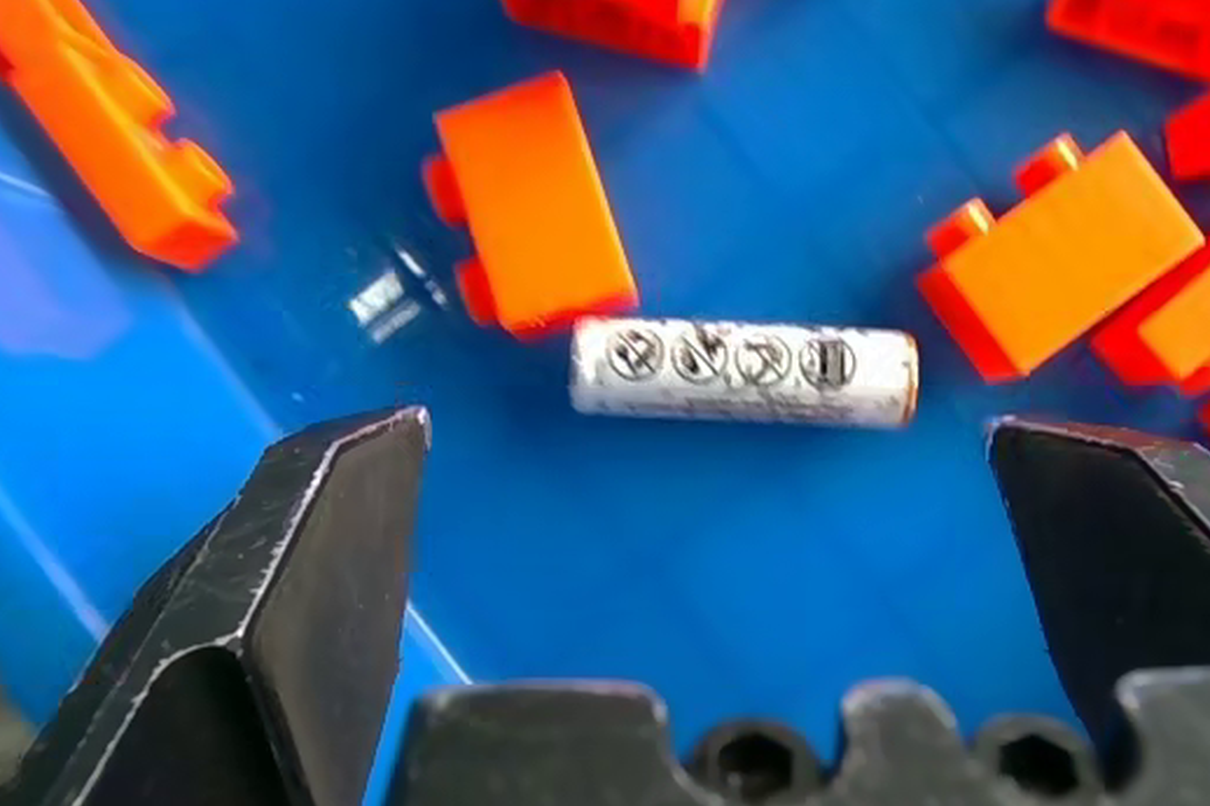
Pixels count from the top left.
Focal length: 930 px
wondering how long the orange brick is Around 0.04 metres long.
wondering how long the battery is Around 0.06 metres long.
For a two-finger grasp, how wide is the orange brick? Maybe 0.02 metres.
Depth estimate for the orange brick, please. 0.15 metres.
